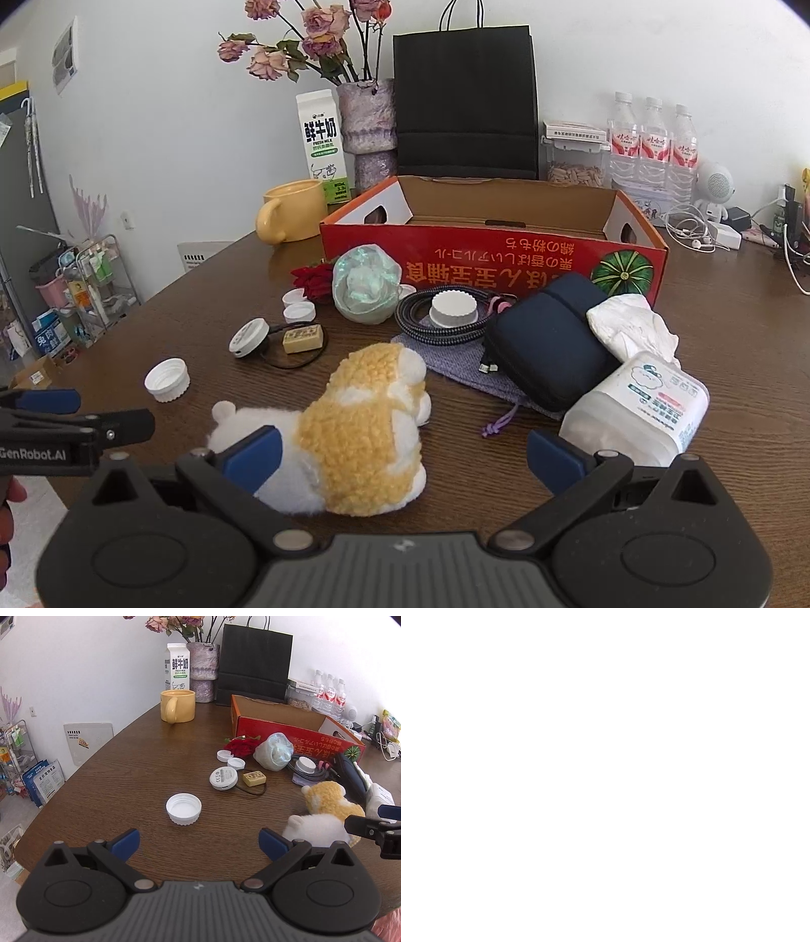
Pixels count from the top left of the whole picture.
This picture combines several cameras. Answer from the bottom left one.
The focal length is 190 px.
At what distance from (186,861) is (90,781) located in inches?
8.11

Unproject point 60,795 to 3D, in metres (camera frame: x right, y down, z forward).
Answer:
(-0.222, 0.019, 0.239)

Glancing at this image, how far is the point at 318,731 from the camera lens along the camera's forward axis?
1.700 feet

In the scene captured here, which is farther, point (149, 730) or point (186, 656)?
point (186, 656)

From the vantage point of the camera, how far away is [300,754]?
13.80 inches

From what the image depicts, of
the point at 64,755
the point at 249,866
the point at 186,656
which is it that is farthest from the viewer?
the point at 64,755

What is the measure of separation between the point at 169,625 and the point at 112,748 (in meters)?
0.476

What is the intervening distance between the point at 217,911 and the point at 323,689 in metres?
0.859

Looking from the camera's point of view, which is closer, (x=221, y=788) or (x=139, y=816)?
(x=139, y=816)

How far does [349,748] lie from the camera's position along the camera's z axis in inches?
12.57

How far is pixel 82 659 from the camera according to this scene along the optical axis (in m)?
0.690

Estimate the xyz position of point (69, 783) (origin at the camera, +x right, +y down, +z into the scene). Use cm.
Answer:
(-22.2, -0.1, 26.5)

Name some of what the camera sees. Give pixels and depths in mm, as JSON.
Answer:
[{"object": "white bottle cap", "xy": [184, 809], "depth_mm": 214}, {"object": "plush toy", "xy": [323, 816], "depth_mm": 168}, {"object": "yellow mug", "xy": [178, 706], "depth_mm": 447}]

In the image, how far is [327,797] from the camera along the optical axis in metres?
0.193

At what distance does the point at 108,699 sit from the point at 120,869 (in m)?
0.998

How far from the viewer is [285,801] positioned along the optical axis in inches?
10.08

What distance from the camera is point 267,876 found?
0.063 m

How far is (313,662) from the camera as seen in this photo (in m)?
0.559
